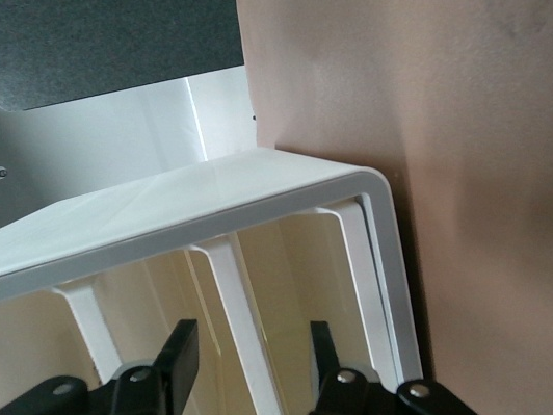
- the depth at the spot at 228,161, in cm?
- 42.7 centimeters
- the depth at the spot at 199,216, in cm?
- 17.7 centimeters
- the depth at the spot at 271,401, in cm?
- 20.7 centimeters
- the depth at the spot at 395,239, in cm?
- 20.1 centimeters
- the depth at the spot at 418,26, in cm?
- 15.4 centimeters
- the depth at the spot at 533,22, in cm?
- 10.4 centimeters
